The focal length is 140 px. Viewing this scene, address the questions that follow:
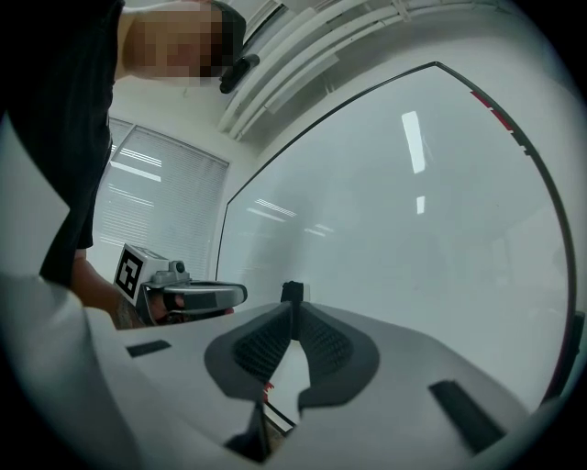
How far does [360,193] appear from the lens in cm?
24.3

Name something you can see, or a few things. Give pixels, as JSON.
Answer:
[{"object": "eraser", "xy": [291, 293]}]

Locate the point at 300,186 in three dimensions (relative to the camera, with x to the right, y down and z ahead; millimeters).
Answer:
(14, -136, 374)

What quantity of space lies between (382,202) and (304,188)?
203mm

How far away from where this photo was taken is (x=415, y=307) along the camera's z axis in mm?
144

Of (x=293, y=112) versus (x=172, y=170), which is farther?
(x=293, y=112)

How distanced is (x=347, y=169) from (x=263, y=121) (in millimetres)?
1847

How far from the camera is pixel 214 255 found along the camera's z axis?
110.2cm

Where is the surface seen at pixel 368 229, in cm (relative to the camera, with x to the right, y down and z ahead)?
(12.5, -1.0, 22.2)

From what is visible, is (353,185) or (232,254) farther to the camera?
(232,254)

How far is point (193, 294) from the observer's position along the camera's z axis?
13.4 cm

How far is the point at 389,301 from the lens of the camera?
0.17 m

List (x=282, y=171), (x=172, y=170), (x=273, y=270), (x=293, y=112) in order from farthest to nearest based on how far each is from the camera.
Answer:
(x=293, y=112)
(x=172, y=170)
(x=282, y=171)
(x=273, y=270)

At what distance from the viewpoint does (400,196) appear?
0.19 meters

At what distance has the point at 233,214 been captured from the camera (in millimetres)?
763

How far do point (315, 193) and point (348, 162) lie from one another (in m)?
0.10

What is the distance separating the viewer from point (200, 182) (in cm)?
112.0

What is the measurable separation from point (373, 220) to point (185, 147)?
168.6 centimetres
